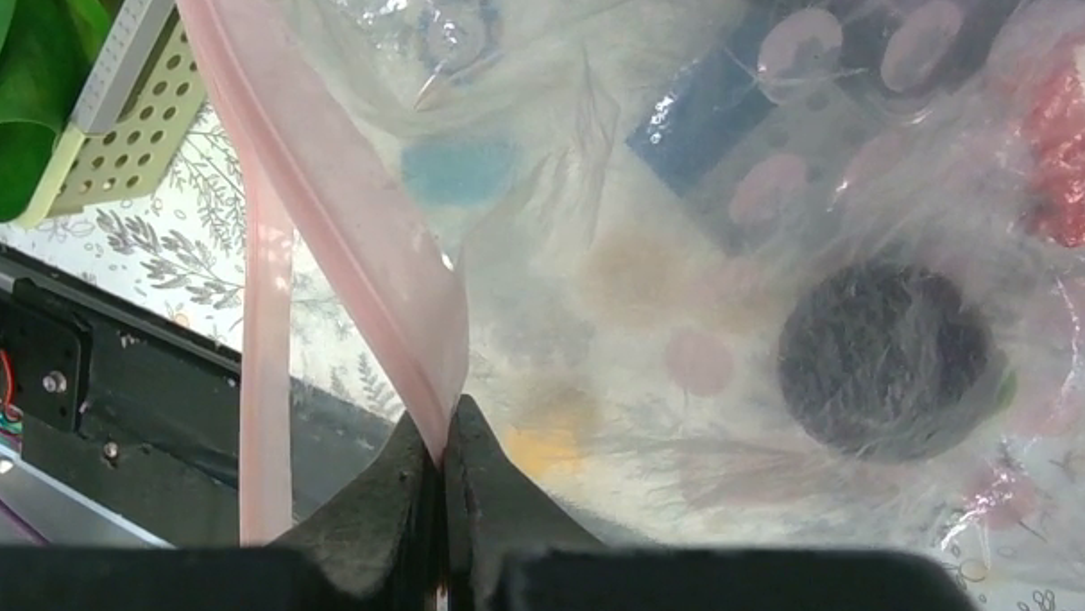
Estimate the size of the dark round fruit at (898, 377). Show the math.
Physical size ≈ 7.9 cm
Endpoints: (816, 285), (957, 443)
Size in the image = √((957 - 816)² + (443 - 285)²) = 212 px
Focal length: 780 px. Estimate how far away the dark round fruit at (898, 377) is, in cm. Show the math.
Depth = focal length × physical size / size in the image = 780 × 7.9 / 212 = 29.1 cm
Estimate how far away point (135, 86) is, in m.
0.343
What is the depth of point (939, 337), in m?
0.286
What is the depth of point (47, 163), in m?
0.344
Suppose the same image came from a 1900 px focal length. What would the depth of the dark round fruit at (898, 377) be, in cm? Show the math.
Depth = focal length × physical size / size in the image = 1900 × 7.9 / 212 = 70.8 cm
